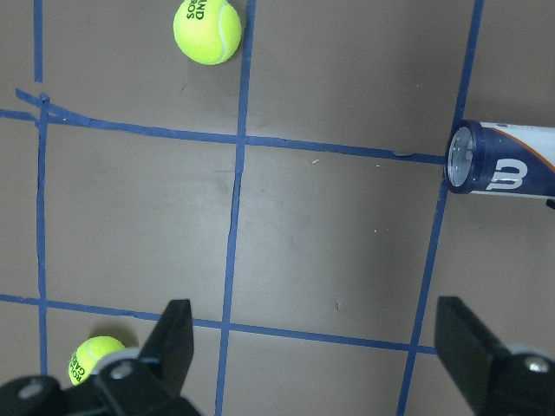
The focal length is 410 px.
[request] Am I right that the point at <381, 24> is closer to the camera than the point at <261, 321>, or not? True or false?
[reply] true
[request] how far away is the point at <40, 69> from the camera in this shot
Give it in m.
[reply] 0.462 m
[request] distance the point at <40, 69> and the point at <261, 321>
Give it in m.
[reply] 0.397 m
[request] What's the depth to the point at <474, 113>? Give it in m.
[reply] 0.451 m
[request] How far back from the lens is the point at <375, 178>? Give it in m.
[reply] 0.471 m
